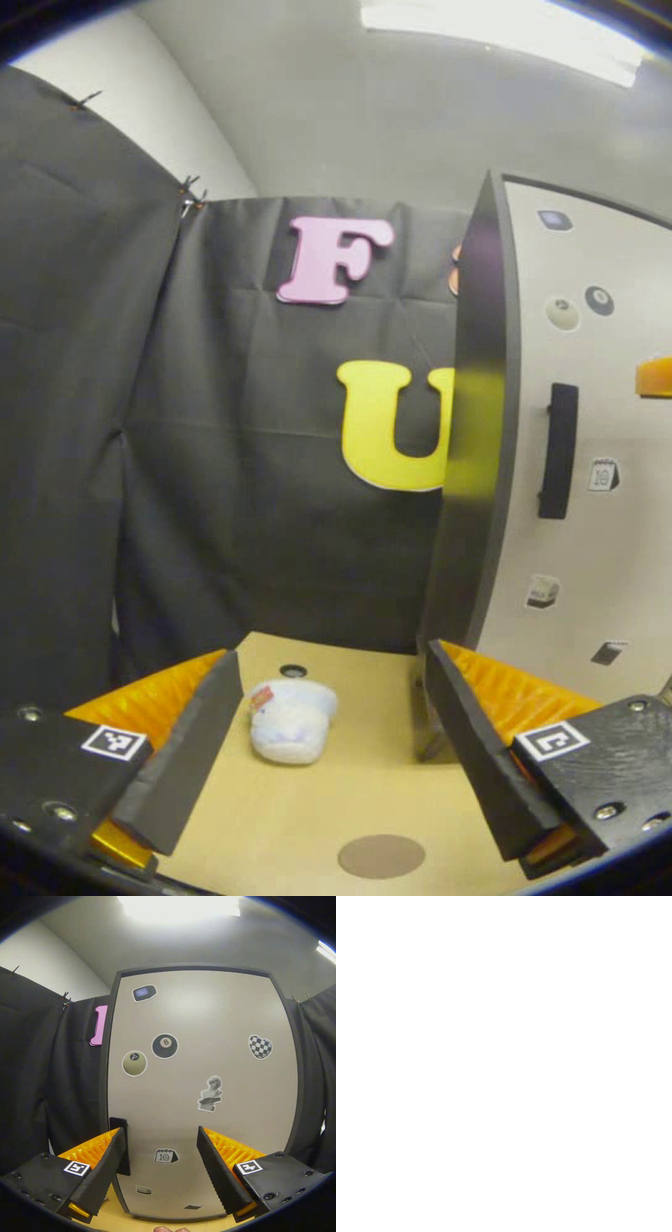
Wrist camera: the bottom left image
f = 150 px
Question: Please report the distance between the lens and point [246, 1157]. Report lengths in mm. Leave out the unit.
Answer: 80

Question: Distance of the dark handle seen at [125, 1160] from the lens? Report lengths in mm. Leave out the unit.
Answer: 210

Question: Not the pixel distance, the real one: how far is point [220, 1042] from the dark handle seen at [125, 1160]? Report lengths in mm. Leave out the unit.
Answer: 294

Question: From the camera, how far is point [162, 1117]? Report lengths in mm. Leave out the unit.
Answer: 232

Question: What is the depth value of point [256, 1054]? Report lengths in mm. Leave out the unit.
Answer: 226

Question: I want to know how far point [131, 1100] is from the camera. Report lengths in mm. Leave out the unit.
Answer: 242

